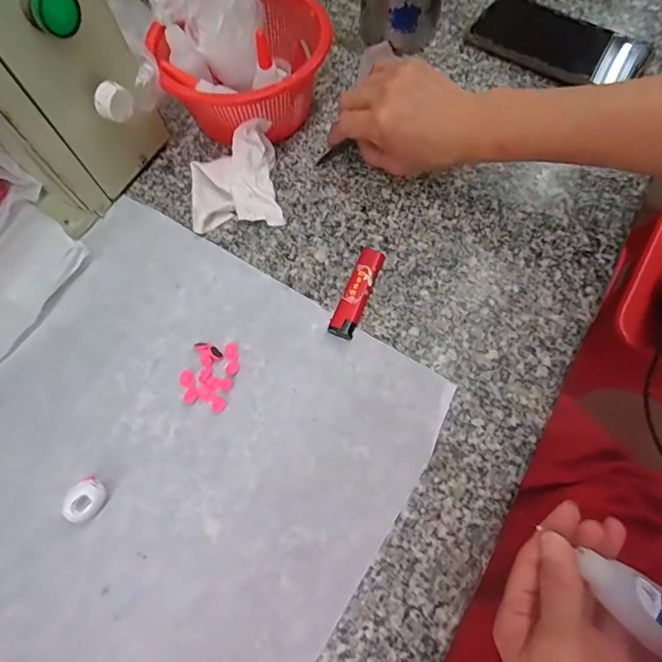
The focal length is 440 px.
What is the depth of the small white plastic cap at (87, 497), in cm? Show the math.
Endpoints: (65, 518), (101, 482)
Actual size ≈ 3.3 cm
Size in the image = √((101 - 65)² + (518 - 482)²) = 51 px
Distance from the camera = focal length × actual size / size in the image = 440 × 3.3 / 51 = 28.5 cm
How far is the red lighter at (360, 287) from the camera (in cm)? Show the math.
Endpoints: (375, 249), (337, 336)
Actual size ≈ 7.2 cm
Size in the image = √((375 - 337)² + (336 - 249)²) = 95 px
Distance from the camera = focal length × actual size / size in the image = 440 × 7.2 / 95 = 33.3 cm
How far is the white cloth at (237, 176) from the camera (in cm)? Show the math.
Endpoints: (253, 119), (253, 221)
Actual size ≈ 8.6 cm
Size in the image = 221 - 119 = 102 px
Distance from the camera = focal length × actual size / size in the image = 440 × 8.6 / 102 = 37.1 cm
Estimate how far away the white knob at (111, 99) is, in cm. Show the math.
Endpoints: (115, 81), (115, 122)
Actual size ≈ 3.0 cm
Size in the image = 122 - 81 = 41 px
Distance from the camera = focal length × actual size / size in the image = 440 × 3.0 / 41 = 32.2 cm
